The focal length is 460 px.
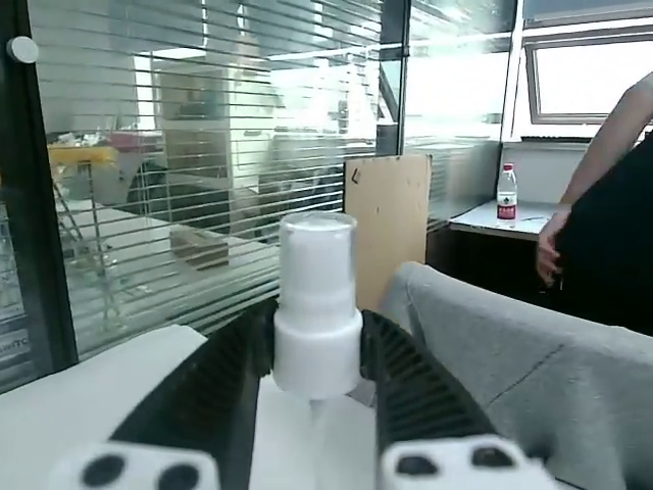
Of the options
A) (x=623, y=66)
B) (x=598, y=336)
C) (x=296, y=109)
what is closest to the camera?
(x=598, y=336)

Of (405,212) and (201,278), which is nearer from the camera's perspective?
(201,278)

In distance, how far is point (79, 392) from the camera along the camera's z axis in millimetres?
611

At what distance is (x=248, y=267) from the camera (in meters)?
0.931

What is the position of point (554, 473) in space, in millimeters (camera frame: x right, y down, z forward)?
(221, 231, 469)

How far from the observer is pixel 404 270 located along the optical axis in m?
0.504

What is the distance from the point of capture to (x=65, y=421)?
0.554 m

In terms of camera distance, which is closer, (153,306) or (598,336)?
(598,336)

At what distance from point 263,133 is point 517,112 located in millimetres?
1484

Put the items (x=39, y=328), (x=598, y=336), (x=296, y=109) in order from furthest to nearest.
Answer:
1. (x=296, y=109)
2. (x=39, y=328)
3. (x=598, y=336)

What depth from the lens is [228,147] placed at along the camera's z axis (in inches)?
32.76

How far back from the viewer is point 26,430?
0.536 m

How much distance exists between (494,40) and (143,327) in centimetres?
160.9

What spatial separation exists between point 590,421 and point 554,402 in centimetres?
3.3

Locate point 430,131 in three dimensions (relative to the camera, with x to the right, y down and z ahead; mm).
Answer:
(294, -358, 1446)

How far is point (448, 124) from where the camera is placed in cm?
154.6

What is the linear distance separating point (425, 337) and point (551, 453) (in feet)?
0.549

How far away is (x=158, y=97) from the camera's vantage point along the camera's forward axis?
0.707 metres

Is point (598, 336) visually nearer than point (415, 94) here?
Yes

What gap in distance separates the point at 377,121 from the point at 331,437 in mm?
873

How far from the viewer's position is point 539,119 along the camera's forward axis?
6.485 feet

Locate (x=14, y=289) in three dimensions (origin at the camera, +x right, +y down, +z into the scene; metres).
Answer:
(-0.416, 0.057, 0.596)

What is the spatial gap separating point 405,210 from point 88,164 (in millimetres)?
892
